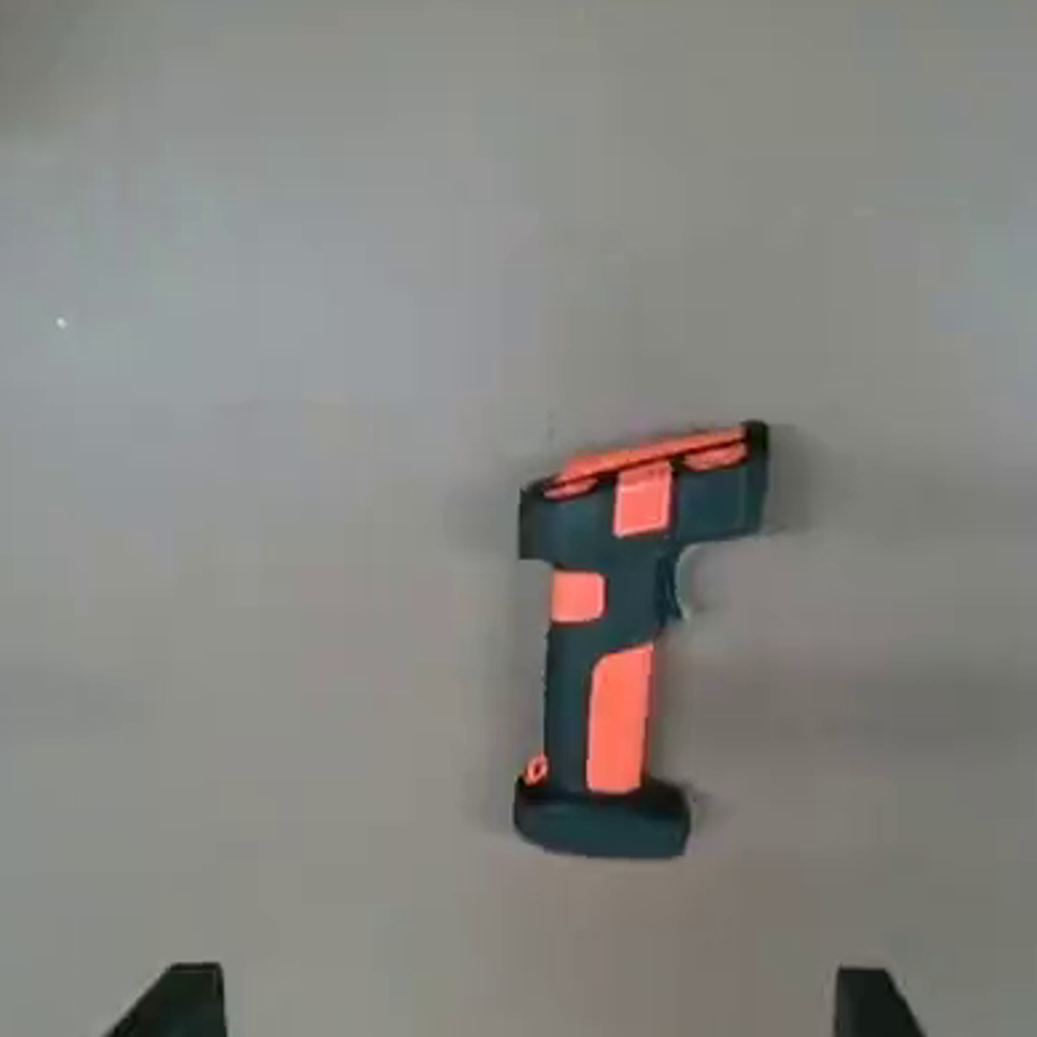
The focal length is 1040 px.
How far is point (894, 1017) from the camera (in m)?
0.121
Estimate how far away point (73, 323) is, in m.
0.435
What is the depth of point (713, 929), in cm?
49.4
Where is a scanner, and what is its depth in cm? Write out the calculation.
Pixel: (614, 633)
Edge pixels: (637, 856), (644, 441)
Apparent size = sqrt((644 - 637)^2 + (856 - 441)^2) = 415 px
True size ≈ 18.3 cm
Distance = focal length * true size / apparent size = 1040 * 18.3 / 415 = 45.9 cm
